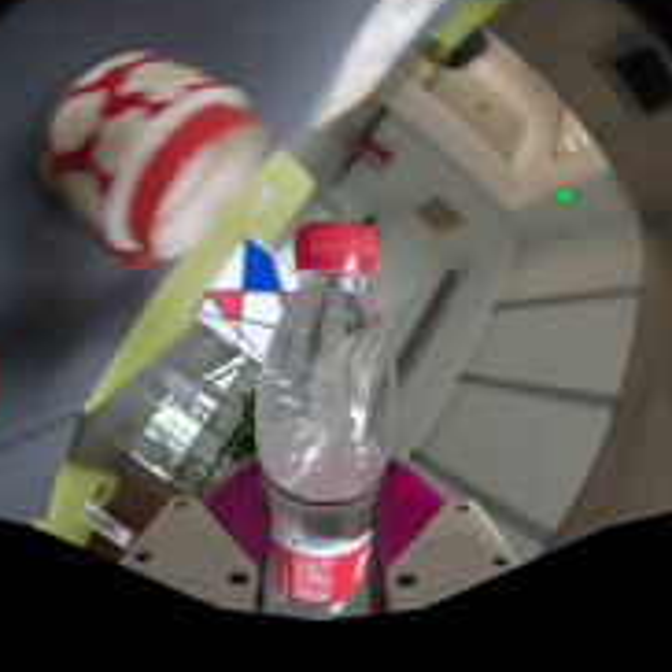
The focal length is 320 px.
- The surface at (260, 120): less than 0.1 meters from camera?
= no
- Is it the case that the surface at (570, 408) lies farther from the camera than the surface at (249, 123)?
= yes
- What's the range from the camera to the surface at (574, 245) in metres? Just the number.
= 3.38
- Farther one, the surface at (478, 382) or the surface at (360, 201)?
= surface at (360, 201)
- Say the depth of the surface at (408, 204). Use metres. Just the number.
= 5.35
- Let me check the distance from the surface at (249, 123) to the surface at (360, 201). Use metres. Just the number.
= 6.48
